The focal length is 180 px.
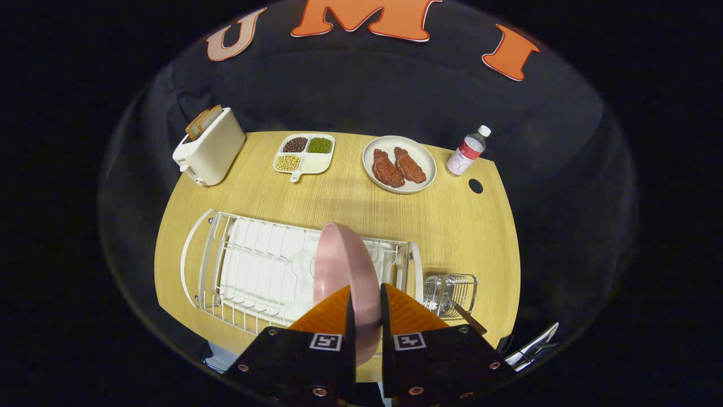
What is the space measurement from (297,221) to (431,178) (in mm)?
328

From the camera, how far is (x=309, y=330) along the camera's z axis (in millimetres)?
74

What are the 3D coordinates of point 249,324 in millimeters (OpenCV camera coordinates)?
(-242, 269, 252)

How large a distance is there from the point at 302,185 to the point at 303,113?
1.020 ft

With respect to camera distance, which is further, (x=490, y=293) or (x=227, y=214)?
(x=490, y=293)

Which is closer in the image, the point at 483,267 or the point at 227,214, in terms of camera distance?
the point at 227,214

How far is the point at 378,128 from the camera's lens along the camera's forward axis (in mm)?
537

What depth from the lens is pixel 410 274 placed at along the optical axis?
33.5 cm

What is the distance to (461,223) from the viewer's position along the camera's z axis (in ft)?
1.315

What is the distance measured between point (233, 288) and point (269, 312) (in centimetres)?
9.6

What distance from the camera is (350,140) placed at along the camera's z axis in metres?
0.486

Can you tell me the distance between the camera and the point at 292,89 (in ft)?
1.304

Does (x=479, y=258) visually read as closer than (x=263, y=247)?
No

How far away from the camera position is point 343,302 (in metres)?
0.108

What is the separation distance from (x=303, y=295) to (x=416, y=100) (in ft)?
1.972

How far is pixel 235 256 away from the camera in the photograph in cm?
30.4

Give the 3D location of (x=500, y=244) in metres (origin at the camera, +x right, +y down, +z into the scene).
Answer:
(0.349, 0.101, 0.386)

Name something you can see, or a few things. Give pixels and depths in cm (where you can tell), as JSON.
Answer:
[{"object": "pink plate", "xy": [344, 271]}, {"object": "plastic bottle", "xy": [467, 150], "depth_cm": 37.3}, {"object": "white wire dish rack", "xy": [248, 271]}, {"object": "spoon", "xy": [466, 317]}, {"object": "wooden counter", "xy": [469, 226], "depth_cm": 39.9}]
